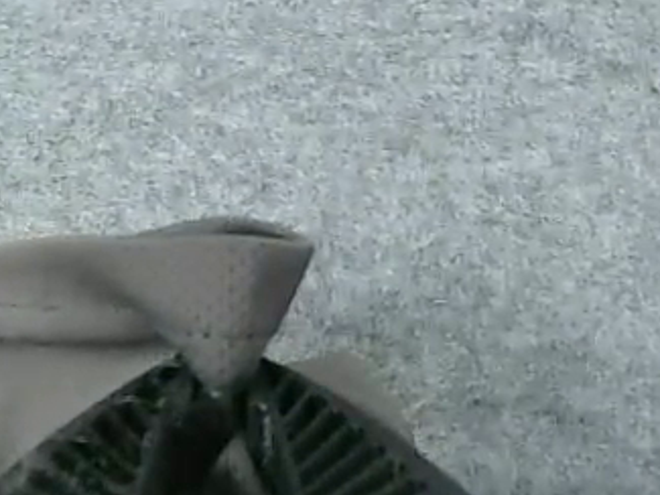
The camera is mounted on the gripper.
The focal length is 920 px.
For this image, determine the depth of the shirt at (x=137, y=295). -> about 13.9 centimetres
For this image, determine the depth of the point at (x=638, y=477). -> about 24.5 centimetres
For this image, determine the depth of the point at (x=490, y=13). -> about 32.0 centimetres
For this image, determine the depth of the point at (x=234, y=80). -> about 30.9 centimetres
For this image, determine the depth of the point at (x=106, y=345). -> about 14.6 centimetres
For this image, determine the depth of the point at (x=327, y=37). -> about 31.8 centimetres
